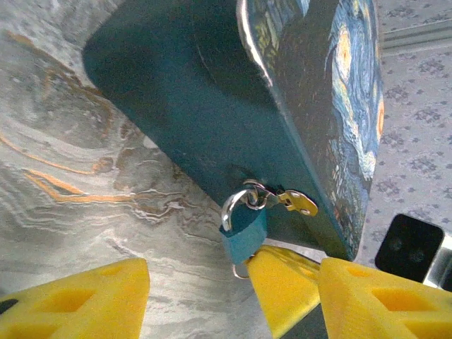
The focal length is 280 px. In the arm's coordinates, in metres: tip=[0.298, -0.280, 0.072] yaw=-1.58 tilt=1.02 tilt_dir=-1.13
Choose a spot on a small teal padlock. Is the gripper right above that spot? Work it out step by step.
Small teal padlock: pixel (244, 229)
Spot straight below the gripper: (129, 242)
Error right in the picture ~ 0.028 m
Error up in the picture ~ 0.007 m
Picture right, in the arm's axes = (cos(yaw), sin(yaw)) = (cos(-1.58), sin(-1.58)) = (-0.009, -1.000)
Picture up, in the arm's axes = (-sin(yaw), cos(yaw)) = (1.000, -0.009)
Move = error right * picture right + error up * picture up = 0.028 * (-0.009, -1.000) + 0.007 * (1.000, -0.009) = (0.007, -0.028) m
Goal = tip + move = (0.298, -0.280) + (0.007, -0.028) = (0.305, -0.308) m
Length of the move = sqrt(0.007**2 + (-0.028)**2) = 0.029 m
Lined up (within 0.02 m)? 0.029 >= 0.02, so no
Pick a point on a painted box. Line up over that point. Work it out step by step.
Painted box: pixel (212, 106)
Spot straight below the gripper: (129, 242)
Error right in the picture ~ -0.007 m, ignoring height (the point only appears right of the landing spot because of the viewpoint)
Error up in the picture ~ 0.055 m
Picture right, in the arm's axes = (cos(yaw), sin(yaw)) = (cos(-1.58), sin(-1.58)) = (-0.009, -1.000)
Picture up, in the arm's axes = (-sin(yaw), cos(yaw)) = (1.000, -0.009)
Move = error right * picture right + error up * picture up = -0.007 * (-0.009, -1.000) + 0.055 * (1.000, -0.009) = (0.055, 0.007) m
Goal = tip + move = (0.298, -0.280) + (0.055, 0.007) = (0.353, -0.273) m
Length of the move = sqrt(0.055**2 + 0.007**2) = 0.055 m
Lined up already (within 0.02 m)? 0.055 >= 0.02, so no
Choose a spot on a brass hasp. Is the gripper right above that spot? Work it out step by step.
Brass hasp: pixel (296, 203)
Spot straight below the gripper: (129, 242)
Error right in the picture ~ 0.035 m
Error up in the picture ~ 0.019 m
Picture right, in the arm's axes = (cos(yaw), sin(yaw)) = (cos(-1.58), sin(-1.58)) = (-0.009, -1.000)
Picture up, in the arm's axes = (-sin(yaw), cos(yaw)) = (1.000, -0.009)
Move = error right * picture right + error up * picture up = 0.035 * (-0.009, -1.000) + 0.019 * (1.000, -0.009) = (0.019, -0.035) m
Goal = tip + move = (0.298, -0.280) + (0.019, -0.035) = (0.317, -0.315) m
Length of the move = sqrt(0.019**2 + (-0.035)**2) = 0.040 m
Lined up (within 0.02 m)? 0.040 >= 0.02, so no
